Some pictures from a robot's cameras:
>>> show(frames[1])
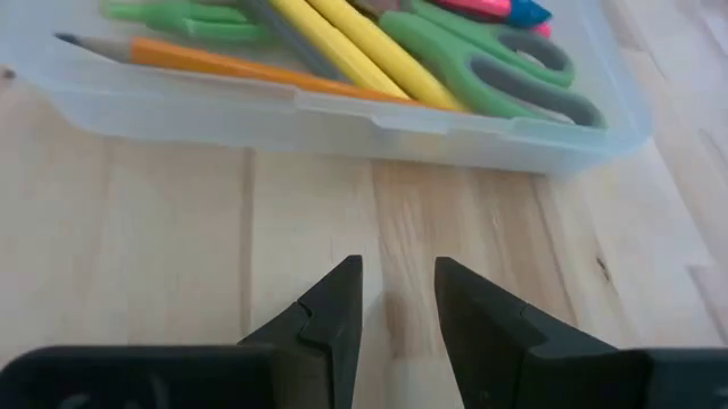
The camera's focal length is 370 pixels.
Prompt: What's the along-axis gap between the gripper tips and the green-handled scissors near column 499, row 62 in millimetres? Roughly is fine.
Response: 73

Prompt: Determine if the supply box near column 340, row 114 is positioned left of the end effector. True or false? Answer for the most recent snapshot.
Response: True.

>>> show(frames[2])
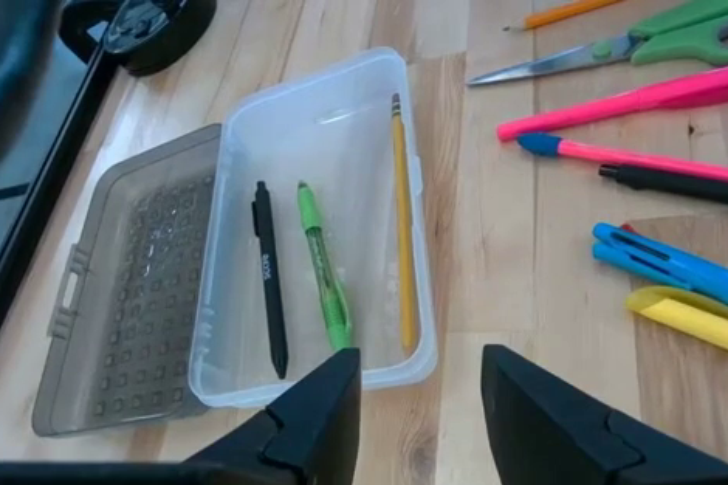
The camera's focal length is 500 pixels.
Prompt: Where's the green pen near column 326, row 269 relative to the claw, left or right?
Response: left

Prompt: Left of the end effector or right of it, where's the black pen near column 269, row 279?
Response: left

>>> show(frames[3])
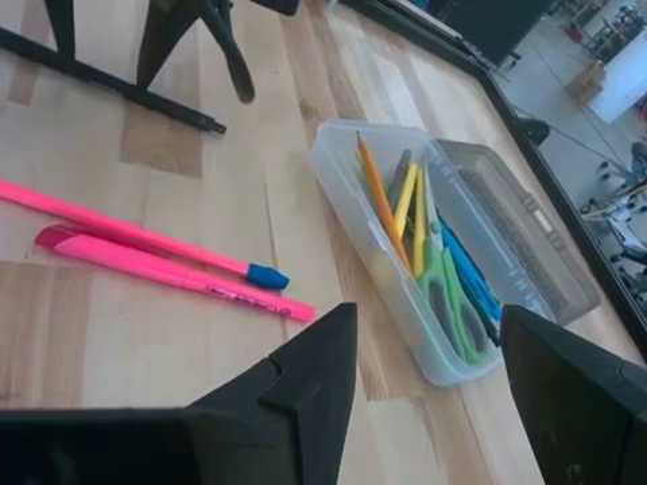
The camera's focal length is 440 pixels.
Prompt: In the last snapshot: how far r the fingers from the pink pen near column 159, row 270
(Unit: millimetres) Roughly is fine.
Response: 164

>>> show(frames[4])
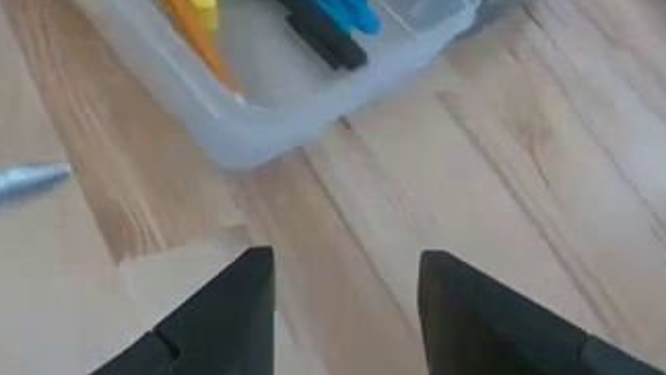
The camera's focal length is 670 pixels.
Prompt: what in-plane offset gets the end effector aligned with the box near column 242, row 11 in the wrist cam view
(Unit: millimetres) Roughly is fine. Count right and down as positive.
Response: [-29, -17]

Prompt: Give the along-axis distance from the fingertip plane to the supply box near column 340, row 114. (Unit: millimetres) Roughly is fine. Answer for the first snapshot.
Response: 17

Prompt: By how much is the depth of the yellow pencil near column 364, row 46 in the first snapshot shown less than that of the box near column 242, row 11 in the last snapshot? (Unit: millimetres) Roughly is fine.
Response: 122

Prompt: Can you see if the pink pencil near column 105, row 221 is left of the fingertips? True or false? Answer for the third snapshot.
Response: True.

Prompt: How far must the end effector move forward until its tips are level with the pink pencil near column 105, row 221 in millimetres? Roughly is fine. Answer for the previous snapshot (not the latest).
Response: 111

